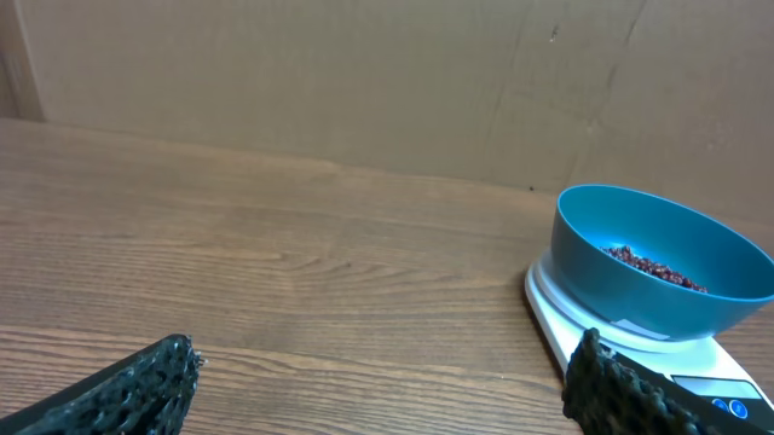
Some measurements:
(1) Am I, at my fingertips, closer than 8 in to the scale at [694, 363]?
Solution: No
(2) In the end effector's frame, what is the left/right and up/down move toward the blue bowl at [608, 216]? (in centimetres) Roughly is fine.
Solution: 23 cm to the right, 10 cm down
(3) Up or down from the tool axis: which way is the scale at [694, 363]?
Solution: Down
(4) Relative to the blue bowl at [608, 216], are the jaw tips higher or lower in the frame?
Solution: Lower
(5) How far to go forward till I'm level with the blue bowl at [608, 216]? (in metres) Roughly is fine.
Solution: Roughly 0.29 m
